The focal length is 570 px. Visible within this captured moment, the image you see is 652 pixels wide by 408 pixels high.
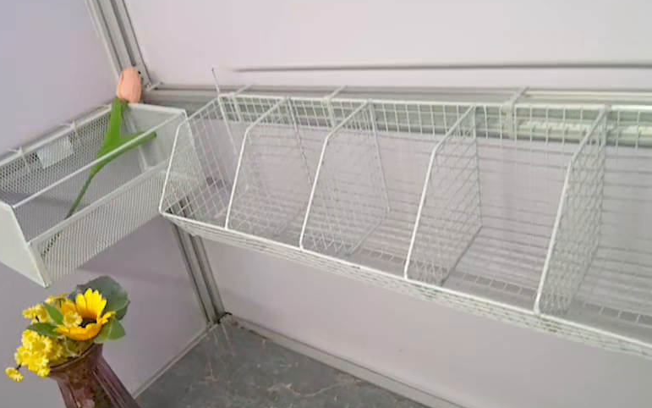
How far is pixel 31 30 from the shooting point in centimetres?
76.9

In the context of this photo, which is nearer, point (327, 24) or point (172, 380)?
point (327, 24)

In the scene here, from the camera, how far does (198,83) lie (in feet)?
2.688

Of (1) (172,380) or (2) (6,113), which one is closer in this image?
(2) (6,113)

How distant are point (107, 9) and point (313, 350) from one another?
55.7cm

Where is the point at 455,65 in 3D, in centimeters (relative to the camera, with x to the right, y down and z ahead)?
(11.8, -11.6, 58.7)

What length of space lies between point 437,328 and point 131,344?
1.609 feet

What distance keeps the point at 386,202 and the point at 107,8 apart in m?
0.485

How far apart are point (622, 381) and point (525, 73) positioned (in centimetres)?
31.3

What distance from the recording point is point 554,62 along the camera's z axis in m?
0.533

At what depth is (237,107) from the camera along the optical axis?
30.24 inches

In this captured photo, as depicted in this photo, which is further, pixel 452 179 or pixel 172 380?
pixel 172 380

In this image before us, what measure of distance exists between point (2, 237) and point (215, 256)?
0.380m

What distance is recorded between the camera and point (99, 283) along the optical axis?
719mm

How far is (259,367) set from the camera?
87.1 cm

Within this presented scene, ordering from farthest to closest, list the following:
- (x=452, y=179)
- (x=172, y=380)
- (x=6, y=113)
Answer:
(x=172, y=380) → (x=6, y=113) → (x=452, y=179)

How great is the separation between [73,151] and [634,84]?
670 millimetres

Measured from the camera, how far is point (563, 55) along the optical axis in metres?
0.527

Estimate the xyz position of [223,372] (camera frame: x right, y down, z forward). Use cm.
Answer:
(-16.6, 25.4, 87.4)

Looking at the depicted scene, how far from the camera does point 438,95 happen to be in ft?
1.953

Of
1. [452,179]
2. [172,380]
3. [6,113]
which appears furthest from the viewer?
[172,380]

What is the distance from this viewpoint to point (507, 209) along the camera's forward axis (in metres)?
0.594

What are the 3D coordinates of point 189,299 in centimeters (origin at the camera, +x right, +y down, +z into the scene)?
(-25.0, 16.3, 100.1)
